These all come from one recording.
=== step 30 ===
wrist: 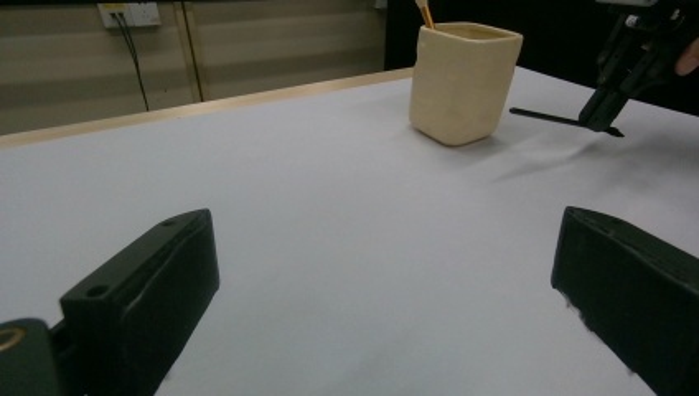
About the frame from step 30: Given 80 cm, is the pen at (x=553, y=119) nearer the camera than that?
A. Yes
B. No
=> A.
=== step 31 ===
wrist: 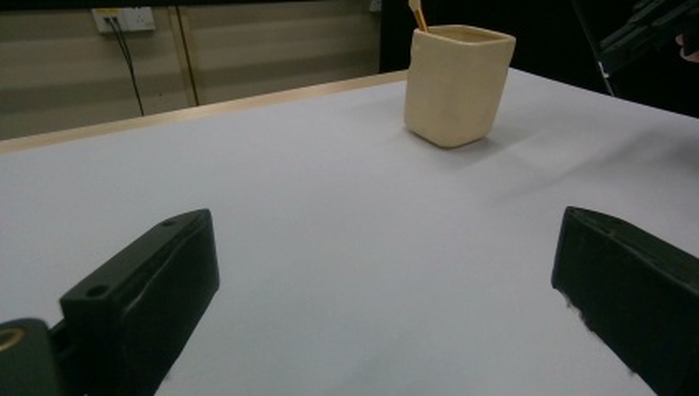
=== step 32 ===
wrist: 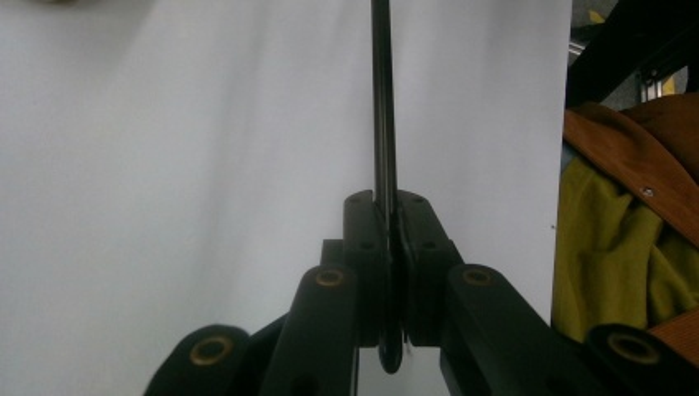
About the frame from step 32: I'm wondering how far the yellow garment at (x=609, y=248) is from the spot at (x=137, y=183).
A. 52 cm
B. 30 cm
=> B.
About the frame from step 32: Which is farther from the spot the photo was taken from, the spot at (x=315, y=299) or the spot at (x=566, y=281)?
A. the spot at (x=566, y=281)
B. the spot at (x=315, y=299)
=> A.
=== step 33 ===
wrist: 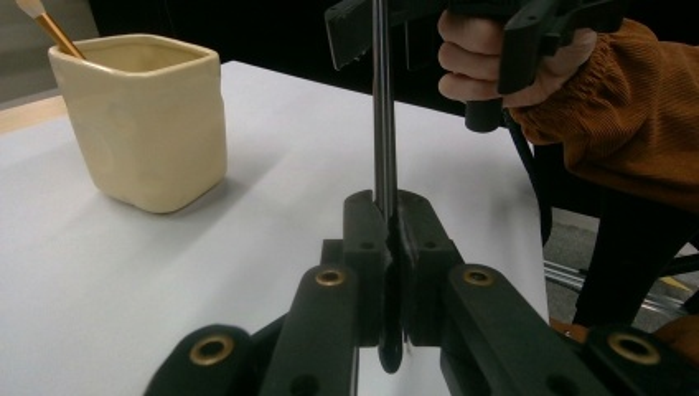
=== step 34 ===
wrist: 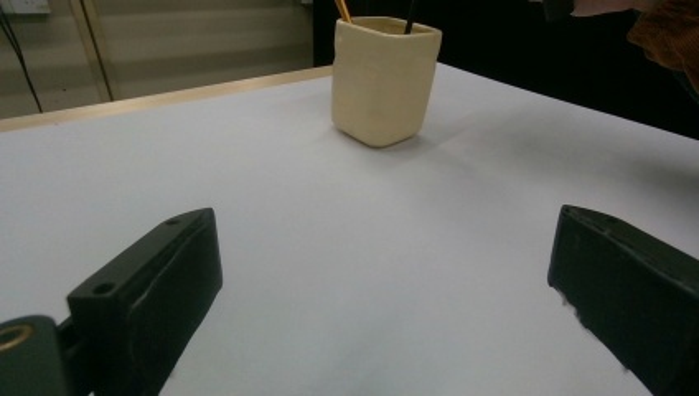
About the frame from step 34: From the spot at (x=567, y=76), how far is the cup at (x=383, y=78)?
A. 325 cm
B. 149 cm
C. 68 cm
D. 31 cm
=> C.
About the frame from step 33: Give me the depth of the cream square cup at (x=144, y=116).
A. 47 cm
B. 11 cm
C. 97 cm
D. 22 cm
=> D.
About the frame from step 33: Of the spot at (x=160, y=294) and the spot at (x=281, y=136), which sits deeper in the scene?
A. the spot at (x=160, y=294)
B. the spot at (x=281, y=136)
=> B.
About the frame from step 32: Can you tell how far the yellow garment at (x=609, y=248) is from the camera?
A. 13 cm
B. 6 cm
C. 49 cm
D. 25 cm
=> D.
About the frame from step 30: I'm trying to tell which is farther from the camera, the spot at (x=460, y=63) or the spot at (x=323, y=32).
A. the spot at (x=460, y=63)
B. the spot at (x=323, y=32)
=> B.
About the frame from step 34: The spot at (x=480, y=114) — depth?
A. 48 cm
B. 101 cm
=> A.
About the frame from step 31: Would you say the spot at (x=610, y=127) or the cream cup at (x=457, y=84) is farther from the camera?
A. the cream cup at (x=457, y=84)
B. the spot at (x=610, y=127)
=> B.
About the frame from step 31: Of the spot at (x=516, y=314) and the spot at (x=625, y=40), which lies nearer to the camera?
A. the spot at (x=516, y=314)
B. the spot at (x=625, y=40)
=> A.
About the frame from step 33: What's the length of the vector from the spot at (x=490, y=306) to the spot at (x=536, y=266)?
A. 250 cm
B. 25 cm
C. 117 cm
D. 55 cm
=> B.
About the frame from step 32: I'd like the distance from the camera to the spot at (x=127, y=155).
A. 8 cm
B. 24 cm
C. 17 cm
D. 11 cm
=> C.
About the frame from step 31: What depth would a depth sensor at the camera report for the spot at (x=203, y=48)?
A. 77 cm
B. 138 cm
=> B.
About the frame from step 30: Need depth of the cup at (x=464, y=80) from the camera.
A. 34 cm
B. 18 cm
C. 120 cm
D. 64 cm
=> A.
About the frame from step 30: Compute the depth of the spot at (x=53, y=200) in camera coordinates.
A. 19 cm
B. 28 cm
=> B.
